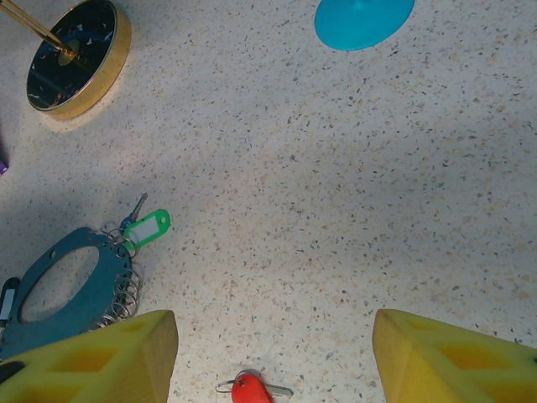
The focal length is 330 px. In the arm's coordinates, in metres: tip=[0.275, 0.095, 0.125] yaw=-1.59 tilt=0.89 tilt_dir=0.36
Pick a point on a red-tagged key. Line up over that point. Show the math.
Red-tagged key: at (249, 389)
Going straight down, the gripper lands at: (355, 325)
Gap right in the image: about -0.066 m
Gap up in the image: about -0.037 m
Image right, in the arm's axes = (cos(yaw), sin(yaw)) = (cos(-1.59), sin(-1.59)) = (-0.019, -1.000)
Image up, in the arm's axes = (-sin(yaw), cos(yaw)) = (1.000, -0.019)
Move = gap right * image right + gap up * image up = -0.066 * (-0.019, -1.000) + (-0.037) * (1.000, -0.019) = (-0.036, 0.067) m
Target = tip + move = (0.275, 0.095) + (-0.036, 0.067) = (0.239, 0.162) m
Length of the move = sqrt((-0.036)^2 + 0.067^2) = 0.076 m
Lined up to begin with (within 0.02 m)? 0.076 >= 0.02, so no
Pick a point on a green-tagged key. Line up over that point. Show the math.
Green-tagged key: at (147, 229)
Going straight down, the gripper lands at: (355, 325)
Gap right in the image: about -0.169 m
Gap up in the image: about 0.077 m
Image right, in the arm's axes = (cos(yaw), sin(yaw)) = (cos(-1.59), sin(-1.59)) = (-0.019, -1.000)
Image up, in the arm's axes = (-sin(yaw), cos(yaw)) = (1.000, -0.019)
Move = gap right * image right + gap up * image up = -0.169 * (-0.019, -1.000) + 0.077 * (1.000, -0.019) = (0.080, 0.168) m
Target = tip + move = (0.275, 0.095) + (0.080, 0.168) = (0.355, 0.263) m
Length of the move = sqrt(0.080^2 + 0.168^2) = 0.186 m
Lined up to begin with (within 0.02 m)? 0.186 >= 0.02, so no
